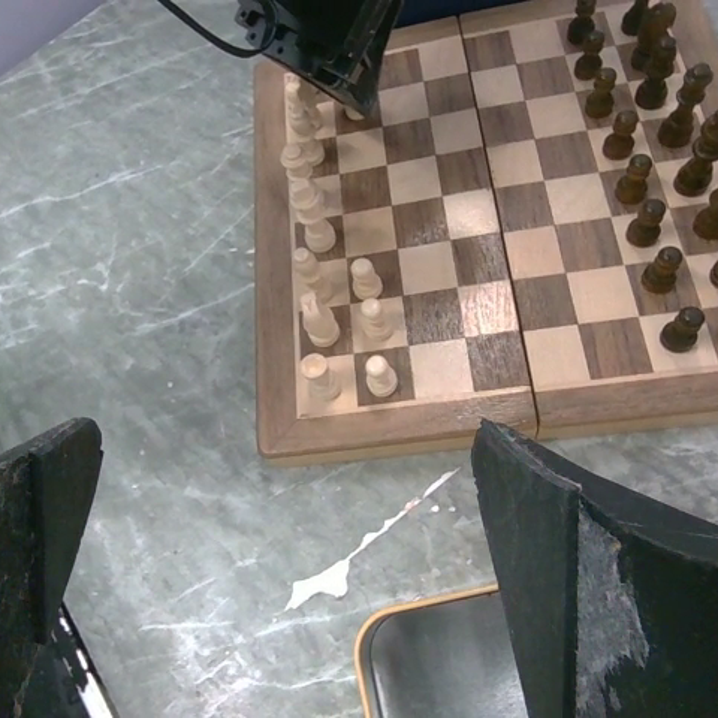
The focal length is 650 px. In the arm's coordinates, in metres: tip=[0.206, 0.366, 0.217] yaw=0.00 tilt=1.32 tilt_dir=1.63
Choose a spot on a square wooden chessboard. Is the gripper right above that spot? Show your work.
Square wooden chessboard: pixel (467, 178)
Spot straight below the gripper: (386, 562)
Offset right in the image ≈ 0.061 m
Offset up in the image ≈ 0.211 m
Image right, in the arm's axes = (cos(yaw), sin(yaw)) = (cos(0.00), sin(0.00)) = (1.000, 0.000)
Image up, in the arm's axes = (-sin(yaw), cos(yaw)) = (0.000, 1.000)
Move = offset right × image right + offset up × image up = 0.061 × (1.000, 0.000) + 0.211 × (0.000, 1.000) = (0.061, 0.211) m
New position = tip + move = (0.206, 0.366) + (0.061, 0.211) = (0.267, 0.577) m
Length of the move = √(0.061² + 0.211²) = 0.220 m
Lined up (within 0.02 m)? 0.220 ≥ 0.02, so no
